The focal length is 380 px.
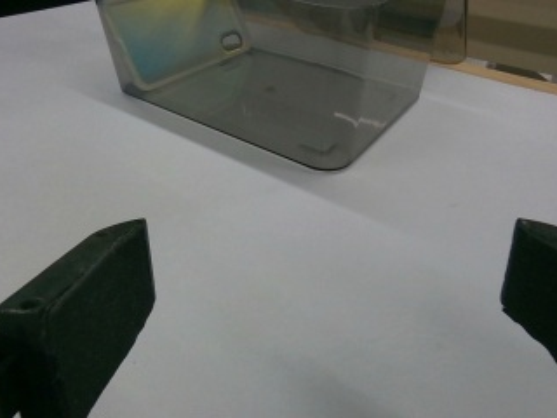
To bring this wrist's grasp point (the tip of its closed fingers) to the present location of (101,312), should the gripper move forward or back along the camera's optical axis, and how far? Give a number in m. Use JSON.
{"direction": "back", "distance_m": 0.040}

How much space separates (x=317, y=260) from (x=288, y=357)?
0.176 ft

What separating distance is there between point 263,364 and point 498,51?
145.3 centimetres

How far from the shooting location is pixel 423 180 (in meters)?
0.241

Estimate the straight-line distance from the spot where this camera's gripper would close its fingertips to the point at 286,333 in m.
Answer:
0.066

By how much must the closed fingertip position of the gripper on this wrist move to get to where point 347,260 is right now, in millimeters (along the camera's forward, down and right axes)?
(77, 19, 21)

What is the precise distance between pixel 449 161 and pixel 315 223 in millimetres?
116

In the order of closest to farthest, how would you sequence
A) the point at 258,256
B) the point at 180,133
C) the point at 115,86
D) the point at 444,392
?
the point at 444,392, the point at 258,256, the point at 180,133, the point at 115,86

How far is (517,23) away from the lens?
116.1cm

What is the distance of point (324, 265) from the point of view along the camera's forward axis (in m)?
0.187

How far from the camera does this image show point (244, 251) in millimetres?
194

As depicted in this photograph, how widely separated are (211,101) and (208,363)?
0.600ft

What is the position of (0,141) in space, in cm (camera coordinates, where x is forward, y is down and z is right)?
(27.1, -4.7, -19.4)

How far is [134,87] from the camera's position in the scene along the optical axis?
0.318 m

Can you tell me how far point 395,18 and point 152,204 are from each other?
0.175 m

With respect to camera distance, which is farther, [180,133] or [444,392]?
[180,133]

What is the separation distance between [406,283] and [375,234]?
34 mm

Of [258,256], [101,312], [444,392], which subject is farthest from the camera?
[258,256]

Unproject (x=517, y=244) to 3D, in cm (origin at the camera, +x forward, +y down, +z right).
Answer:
(8.5, 0.8, 5.5)

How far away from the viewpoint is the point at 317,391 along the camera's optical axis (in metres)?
0.140

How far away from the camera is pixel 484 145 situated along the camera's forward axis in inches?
10.75

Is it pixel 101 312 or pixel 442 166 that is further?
pixel 442 166

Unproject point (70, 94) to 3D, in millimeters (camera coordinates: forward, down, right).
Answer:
(330, -98, -178)

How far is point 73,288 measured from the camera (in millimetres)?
64

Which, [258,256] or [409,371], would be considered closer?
[409,371]

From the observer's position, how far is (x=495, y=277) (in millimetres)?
180

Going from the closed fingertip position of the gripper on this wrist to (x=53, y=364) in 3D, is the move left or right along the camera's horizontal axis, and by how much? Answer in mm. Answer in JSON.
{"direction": "left", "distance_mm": 48}
